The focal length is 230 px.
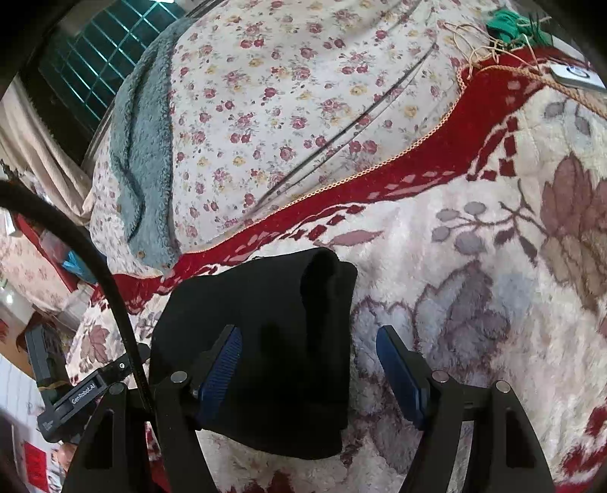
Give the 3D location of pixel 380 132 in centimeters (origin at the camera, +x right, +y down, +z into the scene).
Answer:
(12.5, -22.6, 32.7)

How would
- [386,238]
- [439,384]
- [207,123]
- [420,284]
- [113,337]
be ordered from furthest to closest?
[113,337]
[207,123]
[386,238]
[420,284]
[439,384]

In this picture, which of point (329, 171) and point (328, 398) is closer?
point (328, 398)

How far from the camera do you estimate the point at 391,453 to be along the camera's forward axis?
0.10 meters

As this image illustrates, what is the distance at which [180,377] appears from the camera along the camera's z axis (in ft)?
0.23

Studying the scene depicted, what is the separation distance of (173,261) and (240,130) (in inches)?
14.84

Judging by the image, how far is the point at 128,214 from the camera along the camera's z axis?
21.58 inches

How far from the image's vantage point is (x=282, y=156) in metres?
0.39

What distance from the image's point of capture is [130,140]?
1.436 ft

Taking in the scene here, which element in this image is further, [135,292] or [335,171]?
[135,292]

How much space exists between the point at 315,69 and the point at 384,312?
44.8cm

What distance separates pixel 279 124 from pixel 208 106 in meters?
0.19

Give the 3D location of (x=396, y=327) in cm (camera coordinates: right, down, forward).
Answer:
(6.7, 4.3, 15.9)

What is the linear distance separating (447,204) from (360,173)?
7.78 inches

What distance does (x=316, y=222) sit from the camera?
1.046ft

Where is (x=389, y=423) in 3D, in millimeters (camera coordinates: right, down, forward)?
(53, 96, 116)

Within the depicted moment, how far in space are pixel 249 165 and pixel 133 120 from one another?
1.327 feet

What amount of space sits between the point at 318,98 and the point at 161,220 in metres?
0.46

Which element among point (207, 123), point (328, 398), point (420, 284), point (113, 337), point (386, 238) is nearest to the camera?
point (328, 398)

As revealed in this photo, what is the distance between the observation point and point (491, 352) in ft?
0.35

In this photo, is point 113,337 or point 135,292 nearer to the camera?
point 113,337

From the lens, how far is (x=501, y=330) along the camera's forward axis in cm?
11.1

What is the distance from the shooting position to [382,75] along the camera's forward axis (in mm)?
281
